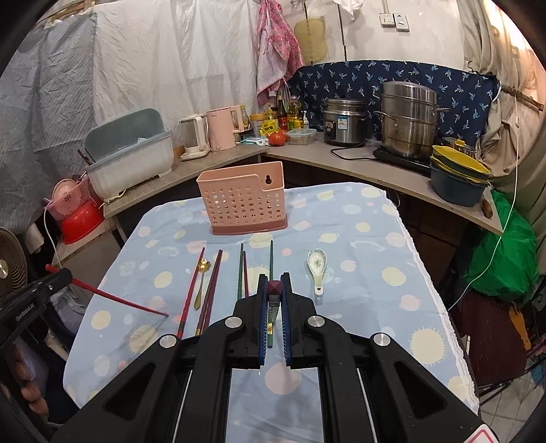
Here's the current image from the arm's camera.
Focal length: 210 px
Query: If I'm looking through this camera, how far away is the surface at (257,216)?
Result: 48.3 centimeters
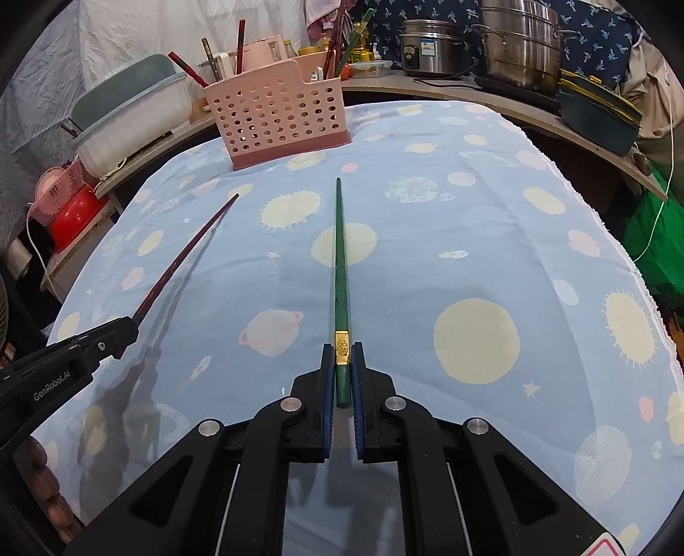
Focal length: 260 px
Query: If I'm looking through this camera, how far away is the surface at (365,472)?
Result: 10.1 centimeters
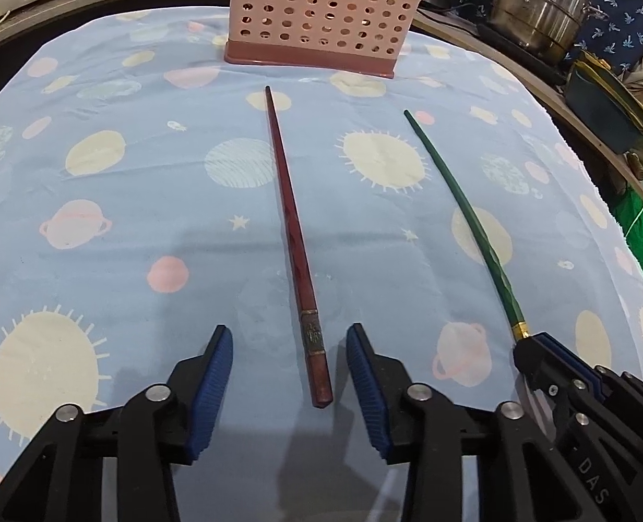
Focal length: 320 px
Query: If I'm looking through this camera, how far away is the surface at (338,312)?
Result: 14.2 centimeters
